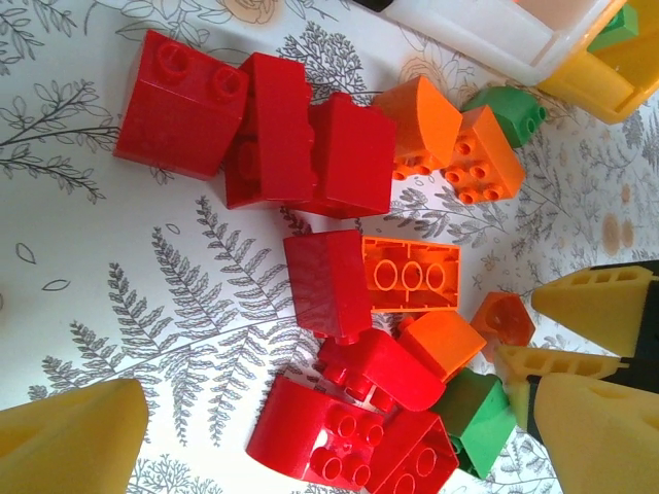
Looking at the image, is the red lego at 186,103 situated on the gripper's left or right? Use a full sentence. From the hand's current position, the red lego at 186,103 is to the left.
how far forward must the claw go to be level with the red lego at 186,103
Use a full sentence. The gripper's remaining advance to be level with the red lego at 186,103 is 2.2 inches.
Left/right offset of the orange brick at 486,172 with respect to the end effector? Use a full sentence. Seen from the wrist camera, the orange brick at 486,172 is offset from the fingertips by 3.0 inches right.
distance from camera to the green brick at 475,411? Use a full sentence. The green brick at 475,411 appears at a camera distance of 7.6 inches.
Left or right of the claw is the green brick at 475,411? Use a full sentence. In the photo, the green brick at 475,411 is found to the right of the gripper.
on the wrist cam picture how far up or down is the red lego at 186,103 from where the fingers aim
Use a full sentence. For the arm to point straight at the red lego at 186,103, its up/down shift in the gripper's own frame is 2.3 inches up.
